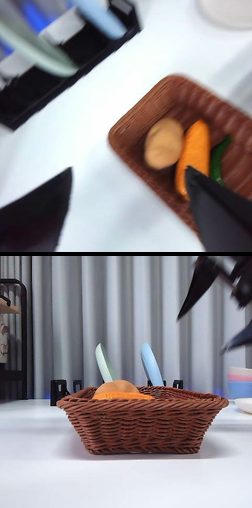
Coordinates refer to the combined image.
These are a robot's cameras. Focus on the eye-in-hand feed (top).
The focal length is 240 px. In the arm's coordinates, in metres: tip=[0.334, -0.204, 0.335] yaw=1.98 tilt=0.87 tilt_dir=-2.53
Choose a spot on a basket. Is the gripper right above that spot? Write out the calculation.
Basket: at (251, 152)
Going straight down, the gripper lands at: (173, 227)
Offset right in the picture ≈ 0.142 m
Offset up in the picture ≈ 0.111 m
Picture right, in the arm's axes = (cos(yaw), sin(yaw)) = (cos(1.98), sin(1.98)) = (-0.398, 0.917)
Picture up, in the arm's axes = (-sin(yaw), cos(yaw)) = (-0.917, -0.398)
Move = offset right * picture right + offset up * picture up = 0.142 * (-0.398, 0.917) + 0.111 * (-0.917, -0.398) = (-0.158, 0.086) m
Goal = tip + move = (0.334, -0.204) + (-0.158, 0.086) = (0.176, -0.118) m
Distance to move = sqrt((-0.158)^2 + 0.086^2) = 0.180 m
Lined up (within 0.02 m)? 0.180 >= 0.02, so no
